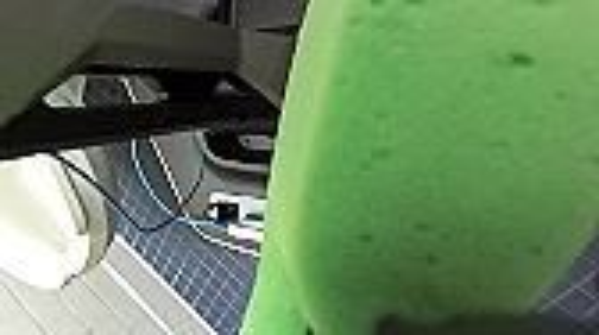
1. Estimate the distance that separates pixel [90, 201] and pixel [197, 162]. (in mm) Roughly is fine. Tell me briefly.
Roughly 209 millimeters in a straight line.
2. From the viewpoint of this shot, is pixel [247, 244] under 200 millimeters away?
no
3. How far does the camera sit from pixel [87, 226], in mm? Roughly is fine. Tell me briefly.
About 547 millimeters.
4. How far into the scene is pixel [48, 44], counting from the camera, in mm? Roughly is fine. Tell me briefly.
Around 128 millimeters.
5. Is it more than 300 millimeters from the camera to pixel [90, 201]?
yes
